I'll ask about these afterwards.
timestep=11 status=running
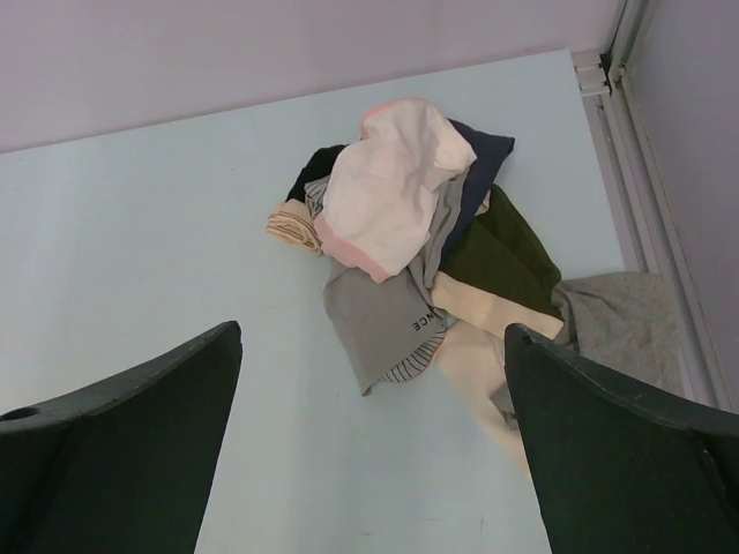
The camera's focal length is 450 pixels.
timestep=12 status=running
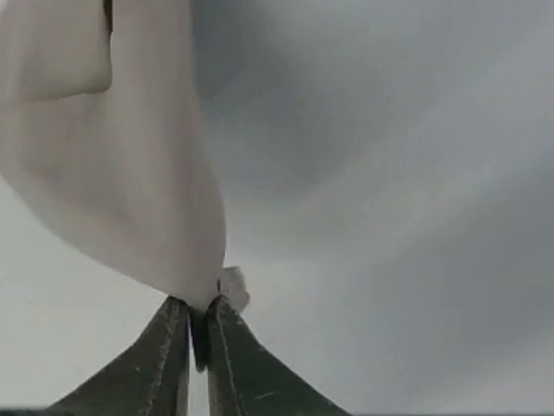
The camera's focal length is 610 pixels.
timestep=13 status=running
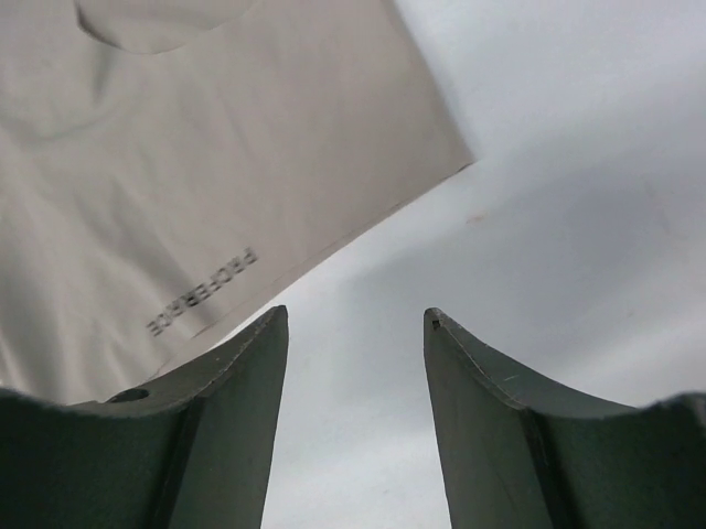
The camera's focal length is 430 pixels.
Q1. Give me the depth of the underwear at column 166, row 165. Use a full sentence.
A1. The distance between the lens and the underwear at column 166, row 165 is 21.3 centimetres.

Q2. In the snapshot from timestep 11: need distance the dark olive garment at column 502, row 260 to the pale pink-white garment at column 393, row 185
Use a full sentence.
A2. Measured point to point, the dark olive garment at column 502, row 260 and the pale pink-white garment at column 393, row 185 are 12.8 centimetres apart.

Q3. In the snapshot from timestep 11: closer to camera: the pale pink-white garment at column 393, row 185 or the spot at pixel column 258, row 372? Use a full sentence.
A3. Between the pale pink-white garment at column 393, row 185 and the spot at pixel column 258, row 372, the one more in the foreground is the pale pink-white garment at column 393, row 185.

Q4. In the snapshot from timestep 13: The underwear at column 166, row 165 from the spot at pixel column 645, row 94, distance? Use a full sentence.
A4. Going straight from the underwear at column 166, row 165 to the spot at pixel column 645, row 94 covers 21.6 centimetres.

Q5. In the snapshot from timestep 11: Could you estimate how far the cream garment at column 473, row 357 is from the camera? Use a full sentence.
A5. The distance from the camera to the cream garment at column 473, row 357 is 43.9 centimetres.

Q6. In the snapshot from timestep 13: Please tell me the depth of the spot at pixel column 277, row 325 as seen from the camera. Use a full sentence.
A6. The depth of the spot at pixel column 277, row 325 is 12.8 centimetres.

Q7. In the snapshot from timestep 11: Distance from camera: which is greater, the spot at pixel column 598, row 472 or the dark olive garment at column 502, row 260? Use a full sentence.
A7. Of the spot at pixel column 598, row 472 and the dark olive garment at column 502, row 260, the one with the larger depth is the dark olive garment at column 502, row 260.

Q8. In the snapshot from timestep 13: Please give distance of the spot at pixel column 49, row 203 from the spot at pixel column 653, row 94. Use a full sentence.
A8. The straight-line distance between the spot at pixel column 49, row 203 and the spot at pixel column 653, row 94 is 29.2 centimetres.

